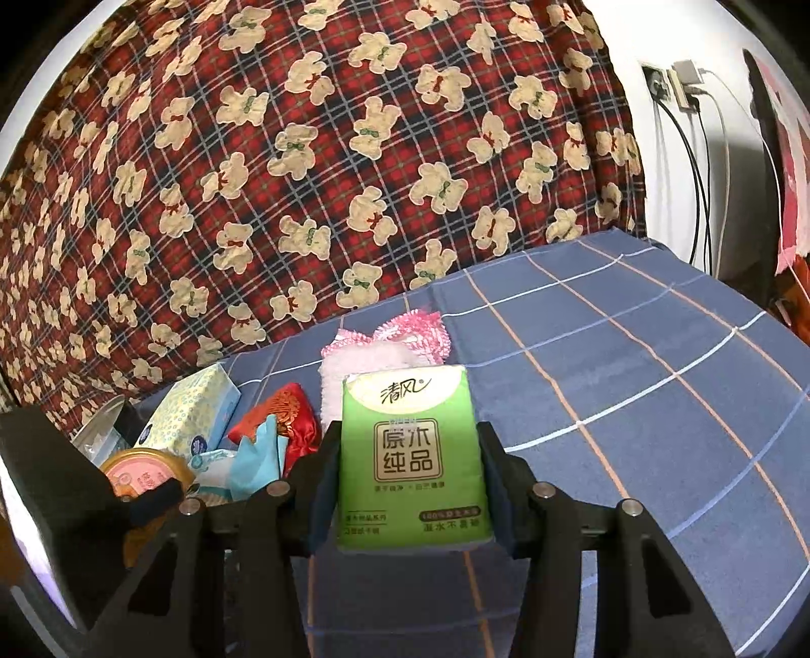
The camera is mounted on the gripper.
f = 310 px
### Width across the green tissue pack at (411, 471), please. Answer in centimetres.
~4.6 cm

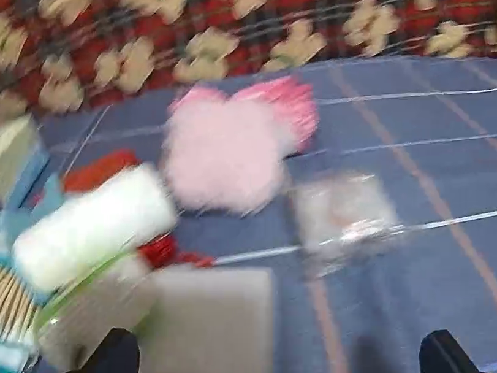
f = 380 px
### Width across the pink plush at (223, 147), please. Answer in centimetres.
~7.0 cm

